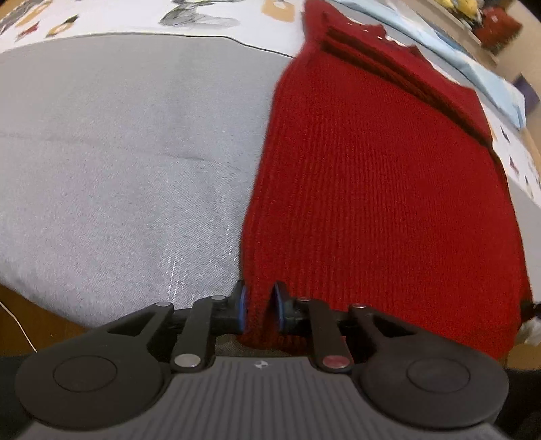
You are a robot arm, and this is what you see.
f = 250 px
The direct distance between the spot at x=267, y=196 and the red knit garment at x=372, y=189 works out to 9.2 centimeters.
The direct distance between the spot at x=316, y=314 and the spot at x=61, y=204 works out to 19.7 centimeters.
The direct distance between the spot at x=316, y=287 and the spot at x=255, y=92 works out to 19.7 centimeters.
